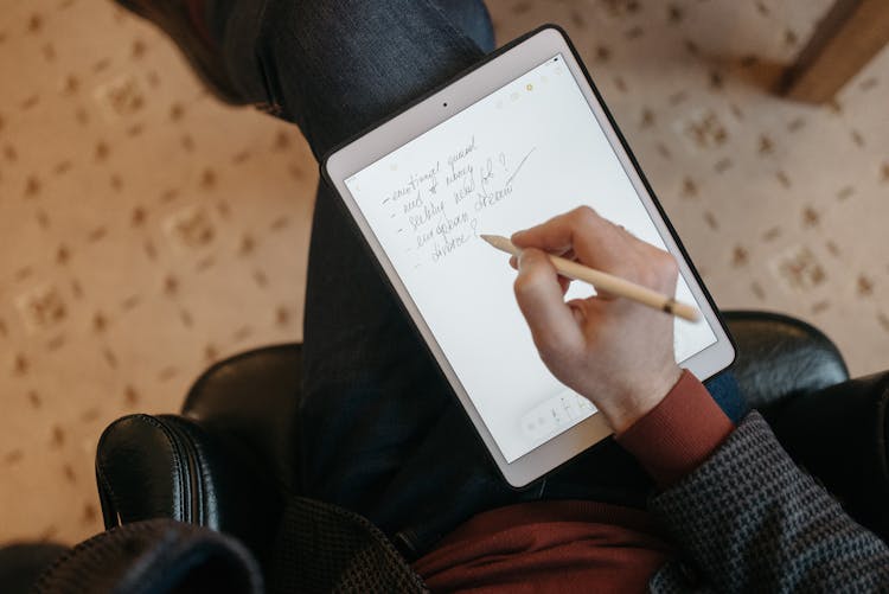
Give me the width of the wooden pencil stylus at pixel (607, 282), please. Report lengths in mm.
8
How far does the tablet at pixel (504, 190) extend at its longest? Report lengths in mm.
291
How wide is the tablet at pixel (504, 190) from the gripper's point of view? Report lengths in mm.
205
What's the range from the camera to the tablet at pixel (504, 190)? Report lengths in mm.
668
Grasp planning: width of the sweater cuff at pixel (677, 432)? Report lengths in mm.
62
Tell me the distance from the viewpoint to the wooden pencil stylus at pixel (607, 282). Report lengths in mm.
515
